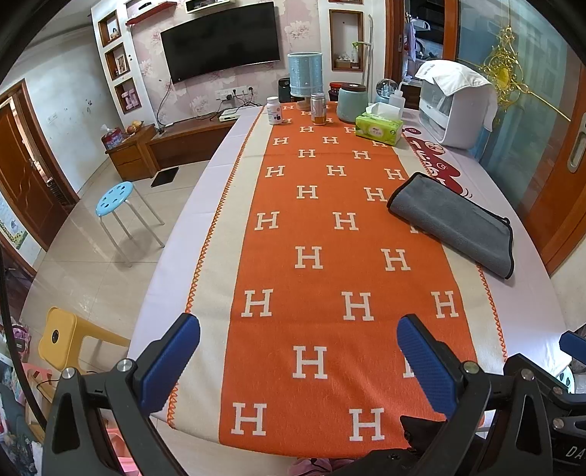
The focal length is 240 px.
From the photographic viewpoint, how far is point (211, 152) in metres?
2.10

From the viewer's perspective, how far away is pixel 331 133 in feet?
2.28

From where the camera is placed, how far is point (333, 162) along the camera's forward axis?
0.58 m

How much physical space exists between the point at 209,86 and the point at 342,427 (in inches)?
101.84

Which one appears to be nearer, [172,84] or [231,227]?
[231,227]

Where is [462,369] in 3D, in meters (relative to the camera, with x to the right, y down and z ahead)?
(0.062, 0.047, 0.059)

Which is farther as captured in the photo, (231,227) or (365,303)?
(231,227)

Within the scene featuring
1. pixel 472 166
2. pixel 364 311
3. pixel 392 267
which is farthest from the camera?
pixel 472 166

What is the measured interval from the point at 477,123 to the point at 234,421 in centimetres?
97.3

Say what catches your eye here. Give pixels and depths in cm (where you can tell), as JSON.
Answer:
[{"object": "white bottle", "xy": [274, 110], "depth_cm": 73.6}, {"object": "blue stool", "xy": [115, 198], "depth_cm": 112.4}, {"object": "yellow stool", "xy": [64, 340]}, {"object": "jar", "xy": [318, 108], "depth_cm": 70.4}, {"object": "orange H-pattern runner", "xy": [328, 257], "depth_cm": 38.7}, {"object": "green tissue box", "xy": [378, 129], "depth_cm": 61.9}]

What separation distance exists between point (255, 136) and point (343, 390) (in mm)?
739

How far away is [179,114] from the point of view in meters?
2.10

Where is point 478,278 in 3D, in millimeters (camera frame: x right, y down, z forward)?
(337, 70, 325)

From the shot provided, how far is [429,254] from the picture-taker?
0.37 meters

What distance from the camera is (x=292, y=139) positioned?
681 millimetres

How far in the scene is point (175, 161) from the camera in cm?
215.9

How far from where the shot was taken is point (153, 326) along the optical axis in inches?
12.68

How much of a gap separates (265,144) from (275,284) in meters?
0.48
